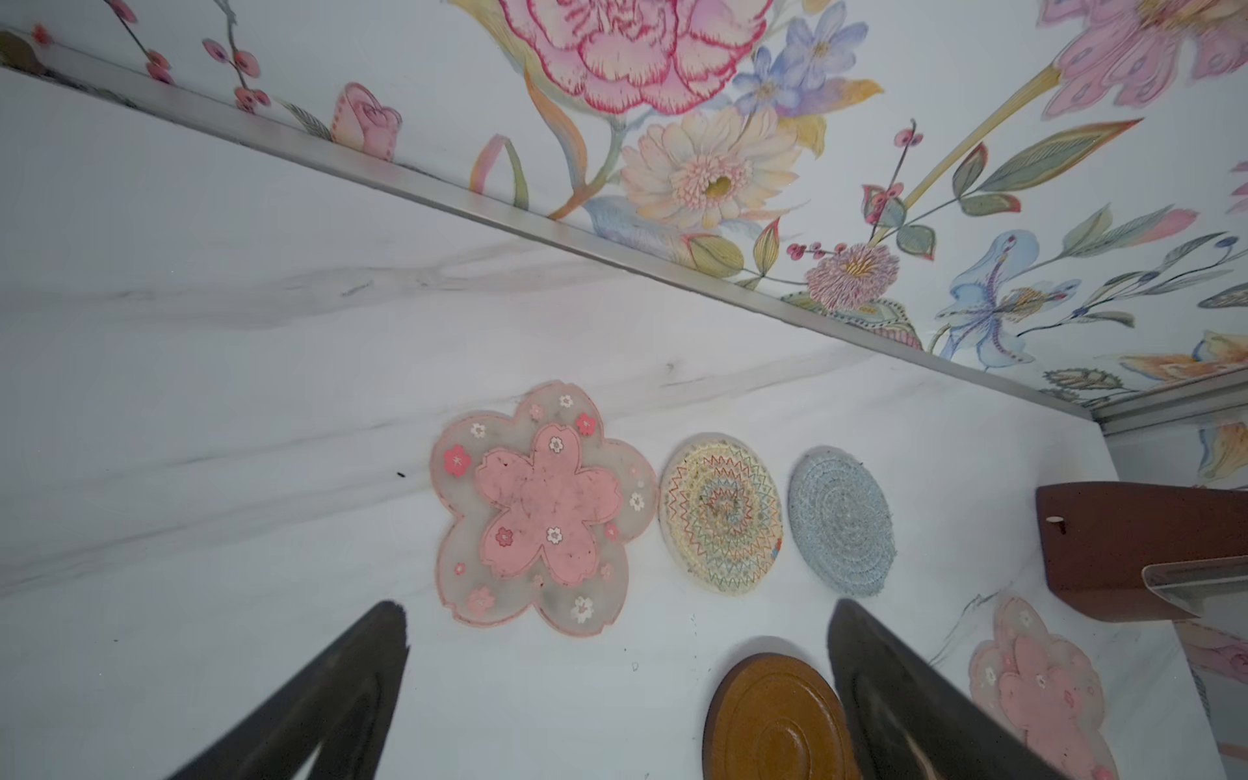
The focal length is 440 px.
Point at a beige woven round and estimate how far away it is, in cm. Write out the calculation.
Pixel: (721, 524)
Edge pixels: (670, 461), (772, 563)
Apparent size = √((772 - 670)² + (563 - 461)²) = 144 px
Real size ≈ 10.4 cm
Distance = focal length · real size / apparent size = 440 · 10.4 / 144 = 31.8 cm
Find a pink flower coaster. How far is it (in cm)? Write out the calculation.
Pixel: (548, 491)
Edge pixels: (448, 509), (655, 509)
Apparent size = 655 - 448 = 207 px
Real size ≈ 13.7 cm
Distance = focal length · real size / apparent size = 440 · 13.7 / 207 = 29.1 cm
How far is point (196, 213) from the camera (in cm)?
28.3
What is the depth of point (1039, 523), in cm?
44.7
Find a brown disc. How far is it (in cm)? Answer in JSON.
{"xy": [777, 735], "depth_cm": 28.1}
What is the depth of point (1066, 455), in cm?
50.6
